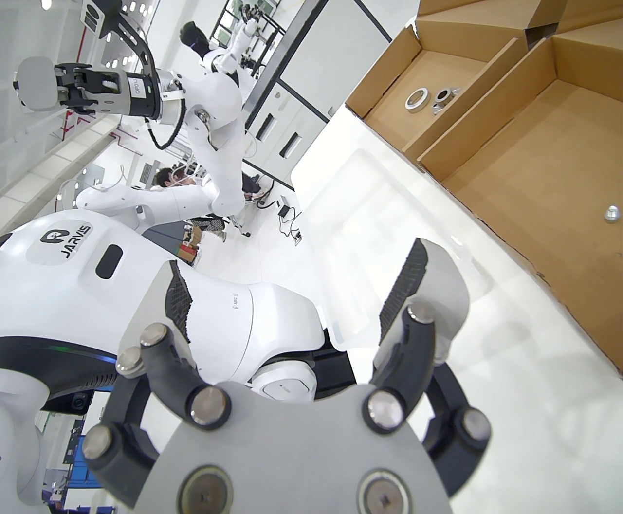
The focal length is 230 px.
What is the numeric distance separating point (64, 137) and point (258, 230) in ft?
19.945

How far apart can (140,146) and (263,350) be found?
300.39 inches

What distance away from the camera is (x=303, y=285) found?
5.435 feet

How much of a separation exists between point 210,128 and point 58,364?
408 mm

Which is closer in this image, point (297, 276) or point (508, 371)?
point (508, 371)

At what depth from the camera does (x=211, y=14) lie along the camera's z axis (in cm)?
468.6

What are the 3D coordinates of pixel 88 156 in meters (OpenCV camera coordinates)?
(-5.142, -2.282, 5.409)

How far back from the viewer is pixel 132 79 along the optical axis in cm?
29.3

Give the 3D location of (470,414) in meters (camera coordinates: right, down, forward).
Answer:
(0.050, 0.048, 0.063)

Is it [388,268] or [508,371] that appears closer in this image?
[508,371]

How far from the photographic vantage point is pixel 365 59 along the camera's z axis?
85.4 centimetres

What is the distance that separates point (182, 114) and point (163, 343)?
0.372 metres

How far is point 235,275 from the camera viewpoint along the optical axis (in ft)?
9.695

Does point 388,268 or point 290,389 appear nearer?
point 388,268

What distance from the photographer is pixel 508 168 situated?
29.1 cm

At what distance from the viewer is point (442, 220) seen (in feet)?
1.152

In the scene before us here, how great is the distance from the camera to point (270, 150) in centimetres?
101.3

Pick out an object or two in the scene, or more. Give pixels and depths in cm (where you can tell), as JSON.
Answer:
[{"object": "flanged bushing", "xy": [441, 97], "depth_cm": 40.9}, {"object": "small ring", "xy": [415, 100]}]
